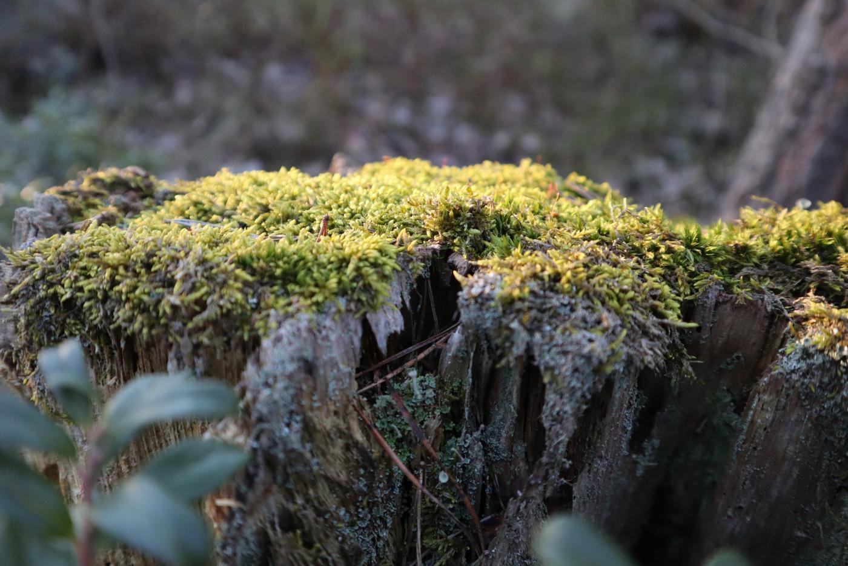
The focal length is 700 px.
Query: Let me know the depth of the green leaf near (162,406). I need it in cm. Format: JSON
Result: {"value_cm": 12.0}
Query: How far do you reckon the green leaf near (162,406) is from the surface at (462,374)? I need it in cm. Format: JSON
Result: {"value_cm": 7.3}
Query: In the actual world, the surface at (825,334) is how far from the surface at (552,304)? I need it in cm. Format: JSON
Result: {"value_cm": 6.5}
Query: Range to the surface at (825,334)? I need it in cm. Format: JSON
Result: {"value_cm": 16.2}
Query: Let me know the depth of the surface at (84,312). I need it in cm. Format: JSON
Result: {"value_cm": 17.1}
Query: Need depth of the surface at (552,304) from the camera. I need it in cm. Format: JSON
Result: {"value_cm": 15.4}
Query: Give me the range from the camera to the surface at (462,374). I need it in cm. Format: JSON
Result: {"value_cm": 16.8}
